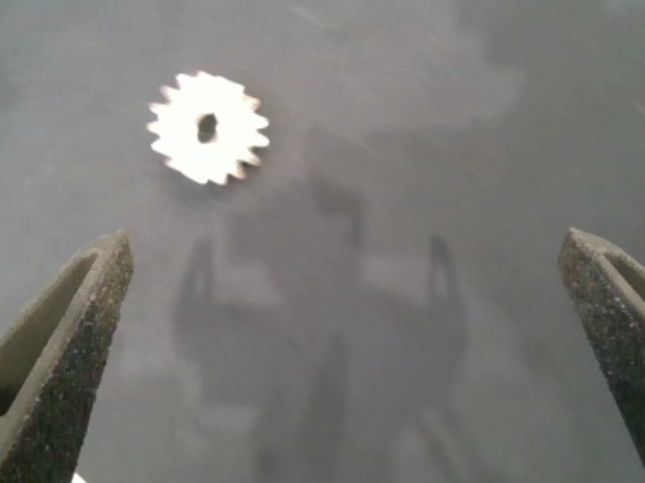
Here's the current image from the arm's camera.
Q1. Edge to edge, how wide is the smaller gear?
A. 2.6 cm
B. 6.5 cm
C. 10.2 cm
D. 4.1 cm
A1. D.

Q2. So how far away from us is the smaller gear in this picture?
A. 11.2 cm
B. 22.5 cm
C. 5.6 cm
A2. B.

